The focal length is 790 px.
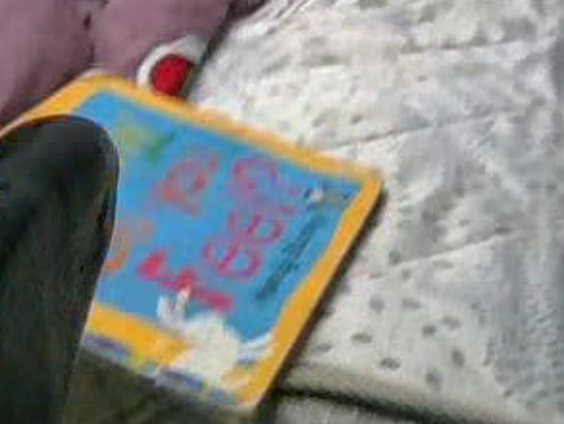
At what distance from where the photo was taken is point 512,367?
325 millimetres

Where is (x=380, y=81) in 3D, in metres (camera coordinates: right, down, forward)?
(0.068, -0.089, 0.526)

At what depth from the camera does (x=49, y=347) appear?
0.267 ft

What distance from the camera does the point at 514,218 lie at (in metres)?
0.405

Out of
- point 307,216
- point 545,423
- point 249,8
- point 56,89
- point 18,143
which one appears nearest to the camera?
point 18,143

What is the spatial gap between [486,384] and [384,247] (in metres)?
0.089

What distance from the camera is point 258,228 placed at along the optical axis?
1.229ft

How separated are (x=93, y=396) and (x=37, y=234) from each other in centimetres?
26.9

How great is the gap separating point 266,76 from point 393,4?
17.9cm

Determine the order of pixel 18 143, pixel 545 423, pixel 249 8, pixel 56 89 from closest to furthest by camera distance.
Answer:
1. pixel 18 143
2. pixel 545 423
3. pixel 56 89
4. pixel 249 8

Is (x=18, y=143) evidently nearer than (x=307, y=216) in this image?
Yes

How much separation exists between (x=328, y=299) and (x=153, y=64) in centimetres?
21.1

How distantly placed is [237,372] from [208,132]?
166mm

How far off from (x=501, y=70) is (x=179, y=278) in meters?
0.319

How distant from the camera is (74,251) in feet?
0.285

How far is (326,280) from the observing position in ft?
1.151

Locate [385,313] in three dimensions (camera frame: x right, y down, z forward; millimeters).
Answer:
(46, 44, 347)

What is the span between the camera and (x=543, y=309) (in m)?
0.351

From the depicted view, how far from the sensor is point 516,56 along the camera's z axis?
57.1 centimetres

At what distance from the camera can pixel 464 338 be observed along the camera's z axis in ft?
1.103

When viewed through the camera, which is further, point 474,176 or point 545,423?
point 474,176

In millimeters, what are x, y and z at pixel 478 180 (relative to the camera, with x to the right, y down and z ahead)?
(111, -18, 434)

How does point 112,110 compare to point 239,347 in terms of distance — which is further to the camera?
point 112,110
